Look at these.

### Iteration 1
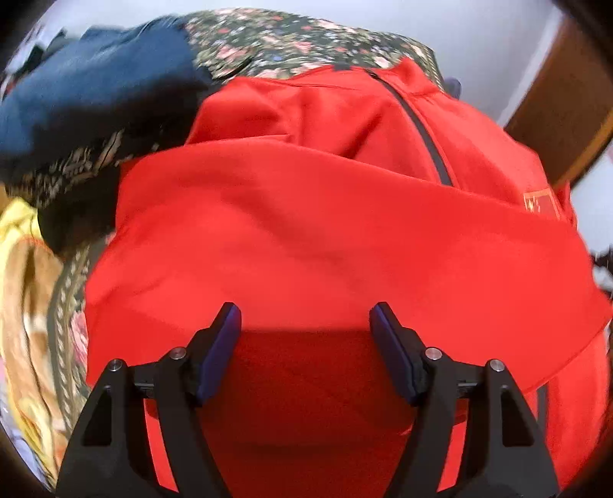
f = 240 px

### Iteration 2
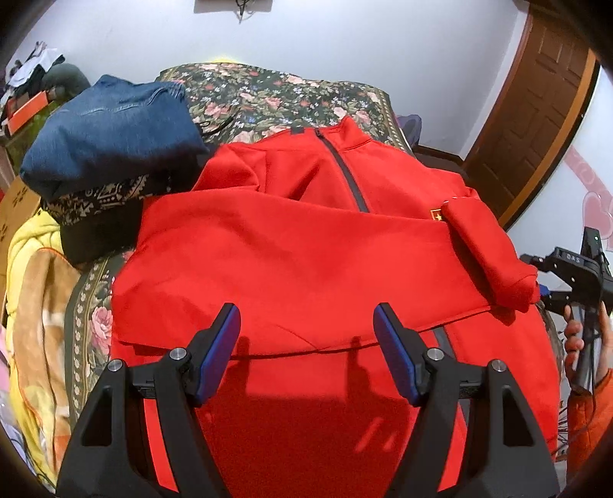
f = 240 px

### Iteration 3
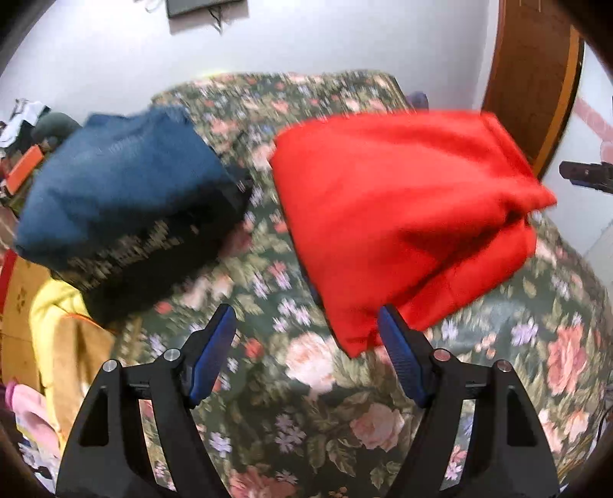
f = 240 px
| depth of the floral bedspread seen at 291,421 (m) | 0.127 |
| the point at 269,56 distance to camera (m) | 0.955 |
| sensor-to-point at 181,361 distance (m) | 0.068 |
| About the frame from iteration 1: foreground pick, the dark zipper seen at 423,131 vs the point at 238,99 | point at 238,99 |
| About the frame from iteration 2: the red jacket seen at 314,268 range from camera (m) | 0.207 |
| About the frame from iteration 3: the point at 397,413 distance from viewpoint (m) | 0.117 |
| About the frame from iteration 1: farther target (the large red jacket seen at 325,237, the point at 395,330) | large red jacket seen at 325,237 |
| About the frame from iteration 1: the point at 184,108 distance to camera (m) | 0.136 |
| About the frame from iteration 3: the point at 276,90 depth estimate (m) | 0.510 |
